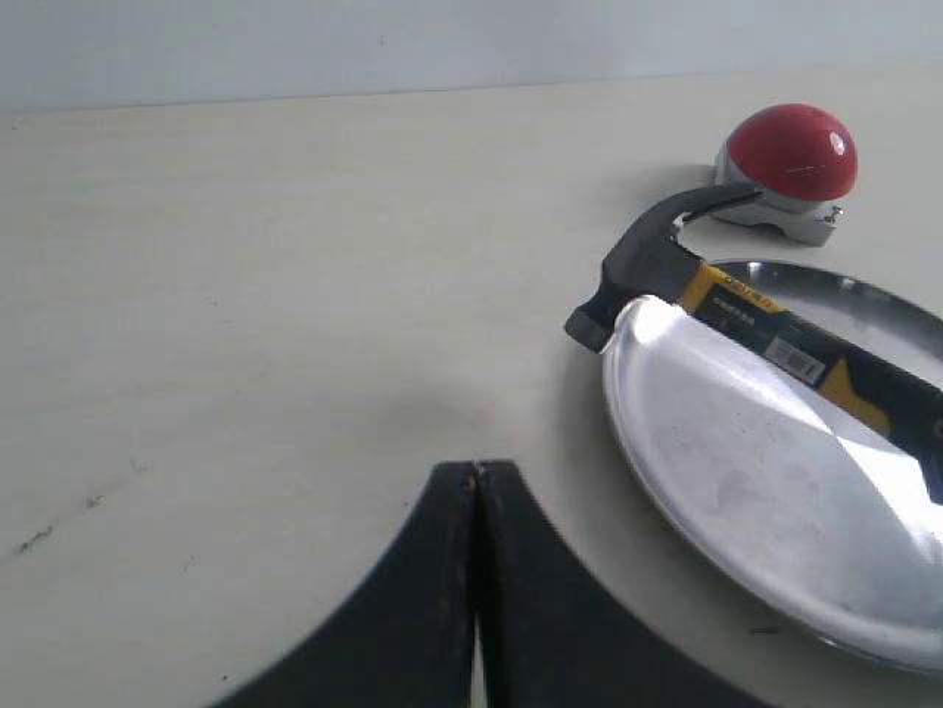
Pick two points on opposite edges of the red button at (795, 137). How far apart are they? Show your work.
Actual span ≈ 6.7 cm
Edges: (785, 194), (802, 105)
Span in pixels = √((802 − 785)² + (194 − 105)²) = 91 px
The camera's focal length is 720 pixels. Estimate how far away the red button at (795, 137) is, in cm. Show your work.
Depth = focal length × actual span / span in pixels = 720 × 6.7 / 91 = 53.0 cm
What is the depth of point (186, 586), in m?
0.293
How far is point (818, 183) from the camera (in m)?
0.508
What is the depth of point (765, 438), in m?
0.386
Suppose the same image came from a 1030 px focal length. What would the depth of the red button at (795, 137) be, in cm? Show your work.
Depth = focal length × actual span / span in pixels = 1030 × 6.7 / 91 = 75.8 cm
